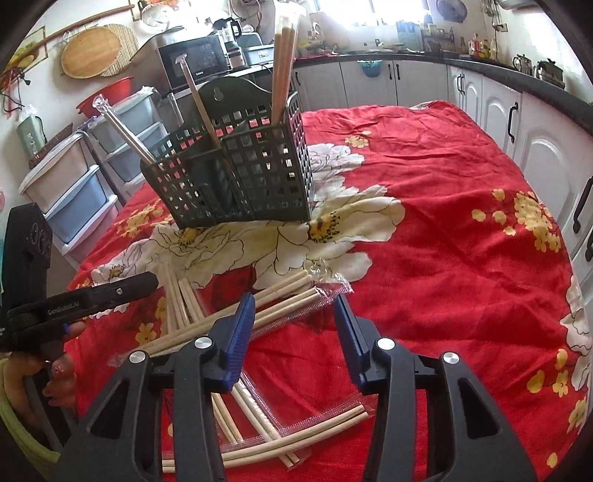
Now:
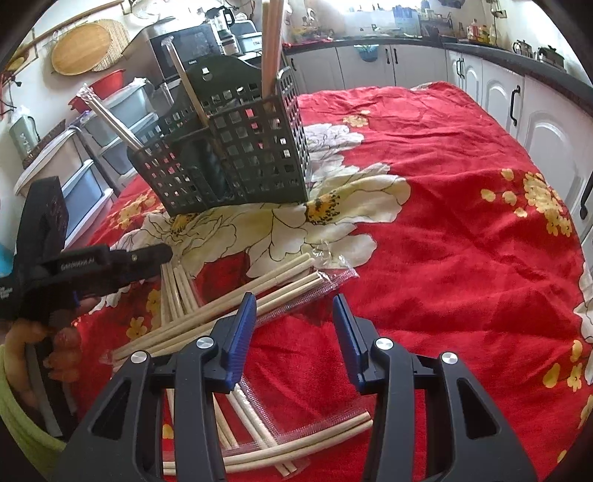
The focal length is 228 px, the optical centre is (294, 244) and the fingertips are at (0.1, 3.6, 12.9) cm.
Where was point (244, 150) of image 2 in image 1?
[253, 171]
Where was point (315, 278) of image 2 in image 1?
[313, 293]
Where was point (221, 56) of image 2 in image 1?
[231, 76]
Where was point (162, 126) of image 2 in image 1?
[174, 142]
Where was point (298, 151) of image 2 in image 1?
[302, 173]
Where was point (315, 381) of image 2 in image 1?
[315, 382]
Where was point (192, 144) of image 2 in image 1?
[204, 162]
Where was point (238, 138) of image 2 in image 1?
[248, 160]
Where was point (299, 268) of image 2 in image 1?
[300, 283]
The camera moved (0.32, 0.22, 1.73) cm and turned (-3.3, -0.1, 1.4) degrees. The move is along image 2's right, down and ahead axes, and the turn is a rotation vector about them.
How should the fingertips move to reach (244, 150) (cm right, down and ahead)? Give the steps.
In image 1: (253, 171)
Lens distortion: small
Corrected for the turn = (253, 171) rotated by (3.3, 0.1, -1.4) degrees = (251, 157)
Parallax in x = 251 - 244 = 7 px, too small to triangulate
Depth ≈ 17.5 cm
Right of the camera ≈ -4.2 cm
Down from the camera ≈ -7.8 cm
From the fingertips = (right, down, depth) - fingertips = (-4.2, -7.8, 17.5) - (0.1, 3.6, 12.9) = (-4.3, -11.4, 4.6) cm
Between the fingers? no
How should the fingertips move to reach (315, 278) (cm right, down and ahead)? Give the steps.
In image 1: (313, 293)
Lens distortion: small
Corrected for the turn = (313, 293) rotated by (3.3, 0.1, -1.4) degrees = (314, 279)
Parallax in x = 314 - 315 = -1 px, too small to triangulate
Depth ≈ 15.4 cm
Right of the camera = (x - centre x) × depth / focal length = (315 - 294) × 15.4 / 228 = 1.4 cm
Down from the camera = (y - centre y) × depth / focal length = (278 - 244) × 15.4 / 228 = 2.3 cm
From the fingertips = (right, down, depth) - fingertips = (1.4, 2.3, 15.4) - (0.1, 3.6, 12.9) = (1.3, -1.3, 2.5) cm
Between the fingers? no
